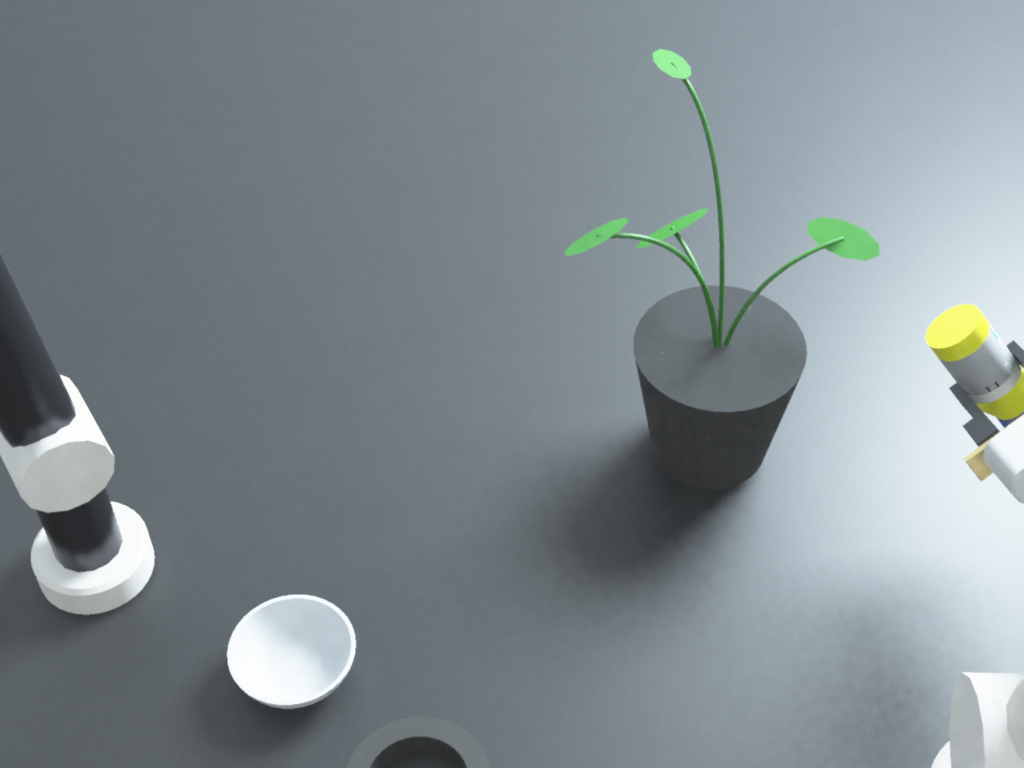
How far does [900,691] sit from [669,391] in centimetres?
29.4

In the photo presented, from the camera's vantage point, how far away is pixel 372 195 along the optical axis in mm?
1625

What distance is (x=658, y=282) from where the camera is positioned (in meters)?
1.533

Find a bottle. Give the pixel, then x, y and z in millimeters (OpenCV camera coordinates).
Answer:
(979, 361), at (353, -17, 1199)

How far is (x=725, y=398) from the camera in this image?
126.4 centimetres

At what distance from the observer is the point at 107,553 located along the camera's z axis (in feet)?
4.187

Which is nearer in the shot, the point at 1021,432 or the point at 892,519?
the point at 1021,432

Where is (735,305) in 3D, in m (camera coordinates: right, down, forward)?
(0.188, -0.066, 1.333)

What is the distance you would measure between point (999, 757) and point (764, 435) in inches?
14.31

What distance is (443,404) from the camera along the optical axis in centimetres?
143.5

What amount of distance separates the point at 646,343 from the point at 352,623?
0.331 metres

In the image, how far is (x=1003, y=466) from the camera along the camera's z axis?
3.683 feet

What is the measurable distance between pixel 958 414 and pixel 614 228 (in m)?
0.415

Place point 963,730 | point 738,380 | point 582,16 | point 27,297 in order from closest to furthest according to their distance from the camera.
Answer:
point 963,730
point 738,380
point 27,297
point 582,16

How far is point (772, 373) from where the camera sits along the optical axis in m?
1.281

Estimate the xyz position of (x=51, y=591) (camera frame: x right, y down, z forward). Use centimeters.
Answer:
(-37.0, 16.7, 127.6)

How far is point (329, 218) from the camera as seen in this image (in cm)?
160.3

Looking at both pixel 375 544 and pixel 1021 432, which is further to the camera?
pixel 375 544
